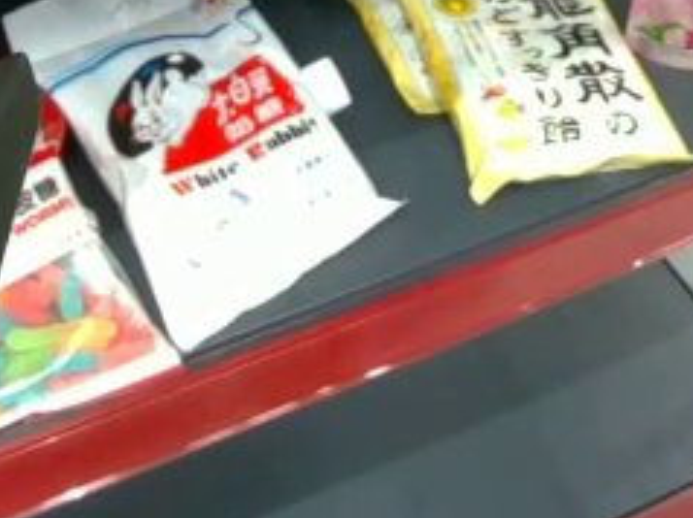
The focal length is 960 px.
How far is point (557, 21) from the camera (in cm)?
57.6
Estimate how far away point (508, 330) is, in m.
0.887
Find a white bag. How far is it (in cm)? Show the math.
Pixel: (234, 176)
Edge pixels: (104, 179), (290, 59)
Apparent span = sqrt((290 - 104)**2 + (179 - 59)**2) = 221 px
True span ~ 11.9 cm
Depth = focal length * true span / apparent span = 960 * 11.9 / 221 = 51.7 cm
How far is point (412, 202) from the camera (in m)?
0.507
